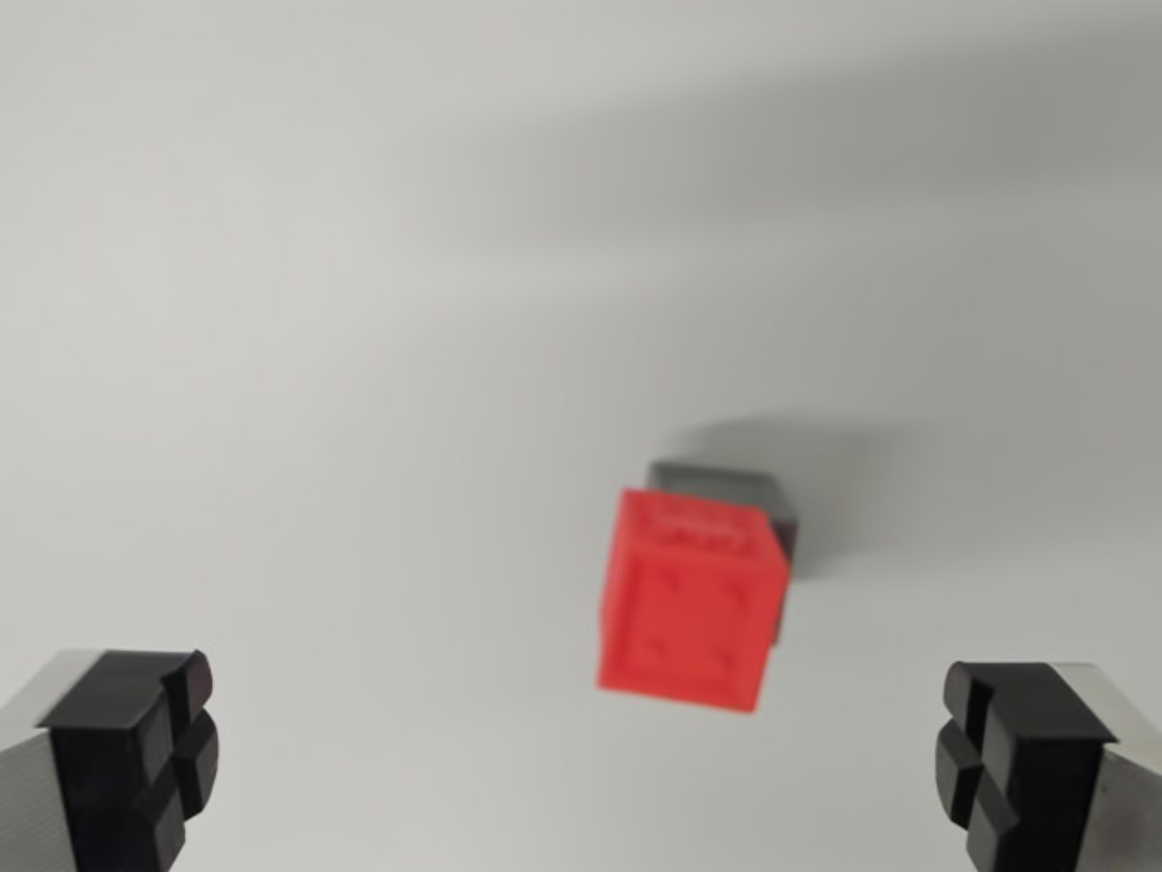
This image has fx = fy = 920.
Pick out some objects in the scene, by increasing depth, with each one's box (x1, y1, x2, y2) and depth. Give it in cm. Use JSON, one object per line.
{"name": "red block", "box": [597, 490, 790, 712], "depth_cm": 30.1}
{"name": "dark gray block", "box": [646, 461, 799, 561], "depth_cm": 38.1}

